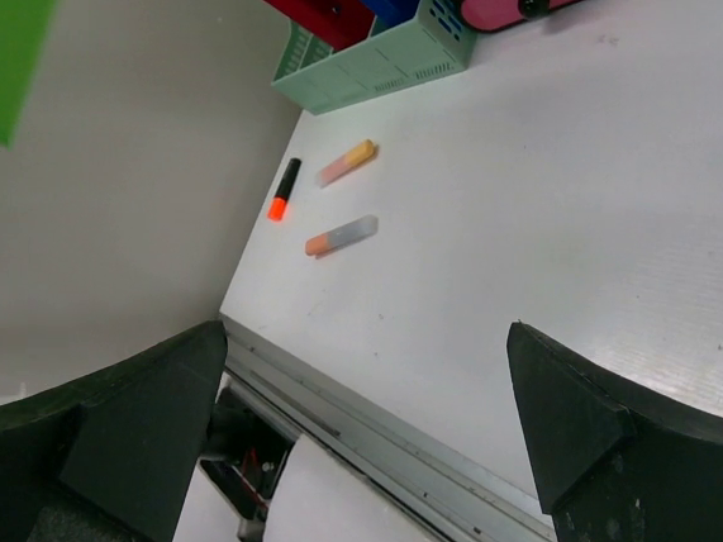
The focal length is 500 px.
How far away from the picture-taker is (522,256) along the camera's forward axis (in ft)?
1.380

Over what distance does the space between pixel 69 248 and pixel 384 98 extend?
0.507 meters

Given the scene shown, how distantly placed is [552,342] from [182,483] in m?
0.097

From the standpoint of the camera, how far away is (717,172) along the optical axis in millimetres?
324

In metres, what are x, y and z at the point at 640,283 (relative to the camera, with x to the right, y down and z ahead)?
(0.195, 0.008, 0.338)

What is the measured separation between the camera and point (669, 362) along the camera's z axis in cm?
30.7

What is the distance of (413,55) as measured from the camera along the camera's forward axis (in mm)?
573

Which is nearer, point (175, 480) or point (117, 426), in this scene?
point (117, 426)

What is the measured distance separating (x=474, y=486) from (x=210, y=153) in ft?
2.216

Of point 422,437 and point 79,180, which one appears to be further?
point 79,180

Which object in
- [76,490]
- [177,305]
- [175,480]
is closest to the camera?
[76,490]

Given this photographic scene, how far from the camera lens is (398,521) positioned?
0.417 meters

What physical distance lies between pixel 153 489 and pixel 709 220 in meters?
0.356

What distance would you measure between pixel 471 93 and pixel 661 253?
0.970 ft

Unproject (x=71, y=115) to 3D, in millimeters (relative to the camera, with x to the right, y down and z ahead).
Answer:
(-416, -223, 724)

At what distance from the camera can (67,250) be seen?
2.429 ft

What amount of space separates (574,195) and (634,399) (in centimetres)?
35.2

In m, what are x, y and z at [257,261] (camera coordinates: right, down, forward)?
(-0.163, -0.015, 0.791)

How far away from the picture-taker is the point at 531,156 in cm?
45.1

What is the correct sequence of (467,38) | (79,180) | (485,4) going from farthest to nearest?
(79,180)
(467,38)
(485,4)

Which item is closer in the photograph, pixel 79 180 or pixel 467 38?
pixel 467 38

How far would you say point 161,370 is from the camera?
10.9cm

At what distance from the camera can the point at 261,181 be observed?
896 mm
